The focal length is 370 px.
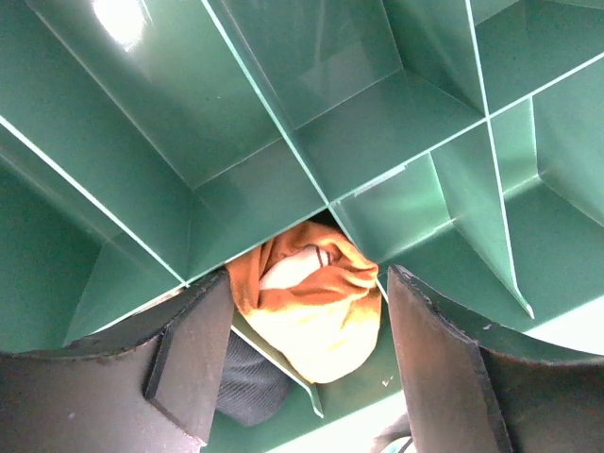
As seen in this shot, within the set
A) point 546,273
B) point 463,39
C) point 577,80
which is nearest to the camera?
point 463,39

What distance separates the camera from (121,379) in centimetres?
6.3

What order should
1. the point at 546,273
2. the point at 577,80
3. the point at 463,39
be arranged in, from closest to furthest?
the point at 463,39 → the point at 577,80 → the point at 546,273

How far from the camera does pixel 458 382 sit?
7.7cm

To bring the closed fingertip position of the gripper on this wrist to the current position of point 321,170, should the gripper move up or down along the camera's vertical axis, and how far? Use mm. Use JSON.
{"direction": "up", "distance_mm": 42}

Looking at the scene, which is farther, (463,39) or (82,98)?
(82,98)

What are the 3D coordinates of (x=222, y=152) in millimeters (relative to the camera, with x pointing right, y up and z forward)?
(-41, 36, 180)

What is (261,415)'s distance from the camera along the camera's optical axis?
0.683ft

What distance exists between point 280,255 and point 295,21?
98 millimetres

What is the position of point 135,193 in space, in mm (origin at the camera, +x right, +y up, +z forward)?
(-67, 13, 143)

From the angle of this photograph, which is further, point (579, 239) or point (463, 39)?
point (579, 239)

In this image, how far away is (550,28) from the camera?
0.143m

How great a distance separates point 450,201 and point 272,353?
0.132 meters

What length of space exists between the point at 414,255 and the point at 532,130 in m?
0.098

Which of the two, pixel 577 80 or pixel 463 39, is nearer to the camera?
pixel 463 39

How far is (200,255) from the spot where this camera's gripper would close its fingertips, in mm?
46

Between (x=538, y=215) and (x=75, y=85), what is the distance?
0.239 meters

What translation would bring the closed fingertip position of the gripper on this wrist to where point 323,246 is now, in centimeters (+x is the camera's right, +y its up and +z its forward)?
(0.6, 1.0, 1.4)

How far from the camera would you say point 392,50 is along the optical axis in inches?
6.60

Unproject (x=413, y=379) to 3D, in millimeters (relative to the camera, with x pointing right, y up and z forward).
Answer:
(32, -46, 110)

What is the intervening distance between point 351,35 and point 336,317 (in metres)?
0.124

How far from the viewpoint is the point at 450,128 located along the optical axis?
13.2 centimetres

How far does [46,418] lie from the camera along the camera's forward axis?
0.166ft

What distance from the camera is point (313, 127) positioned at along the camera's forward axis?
0.175 meters

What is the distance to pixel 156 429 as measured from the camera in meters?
0.078

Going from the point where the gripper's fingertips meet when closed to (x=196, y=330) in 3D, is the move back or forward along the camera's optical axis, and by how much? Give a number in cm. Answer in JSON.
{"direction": "back", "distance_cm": 4.6}

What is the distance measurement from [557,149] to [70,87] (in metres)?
0.234
